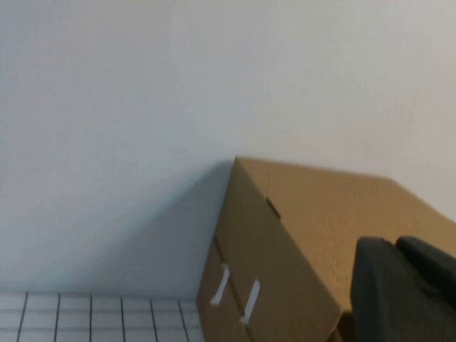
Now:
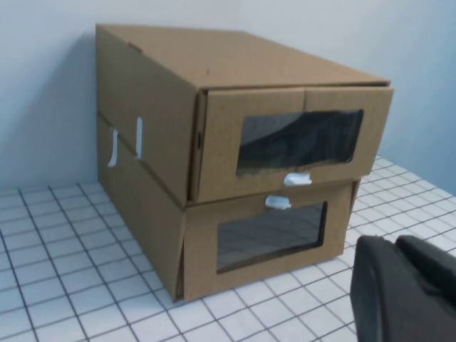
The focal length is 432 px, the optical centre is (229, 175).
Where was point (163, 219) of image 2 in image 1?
out of view
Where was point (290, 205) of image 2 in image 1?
out of view
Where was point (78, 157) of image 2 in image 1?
[183, 275]
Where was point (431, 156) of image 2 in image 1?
out of view
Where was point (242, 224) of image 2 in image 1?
out of view
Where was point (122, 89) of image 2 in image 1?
[249, 240]
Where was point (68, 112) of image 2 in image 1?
[185, 232]
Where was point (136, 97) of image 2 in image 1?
[263, 263]
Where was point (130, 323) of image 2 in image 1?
out of view
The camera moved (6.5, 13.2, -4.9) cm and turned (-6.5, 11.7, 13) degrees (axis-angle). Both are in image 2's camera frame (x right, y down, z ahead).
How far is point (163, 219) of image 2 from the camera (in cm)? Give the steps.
In image 1: out of view, so can't triangulate
Estimated depth ≈ 47.6 cm
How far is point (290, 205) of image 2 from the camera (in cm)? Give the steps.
In image 1: out of view, so can't triangulate
Estimated depth ≈ 49.5 cm
